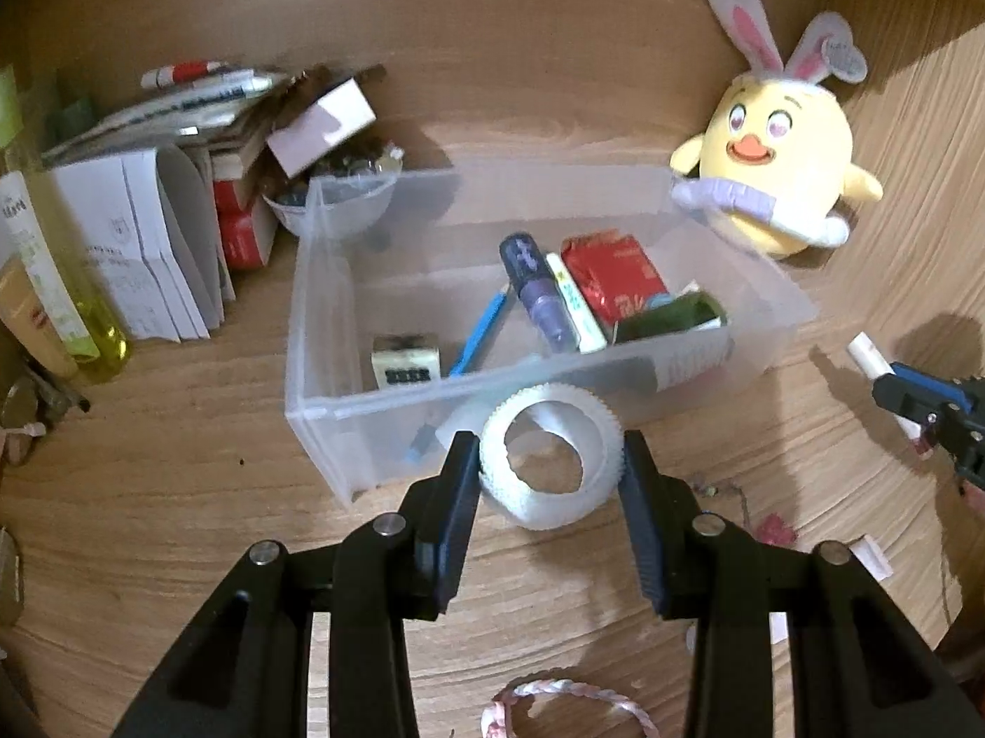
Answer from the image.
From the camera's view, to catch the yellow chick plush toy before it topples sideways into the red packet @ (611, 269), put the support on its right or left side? left
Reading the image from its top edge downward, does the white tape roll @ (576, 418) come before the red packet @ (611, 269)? no
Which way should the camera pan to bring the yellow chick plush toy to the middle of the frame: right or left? right
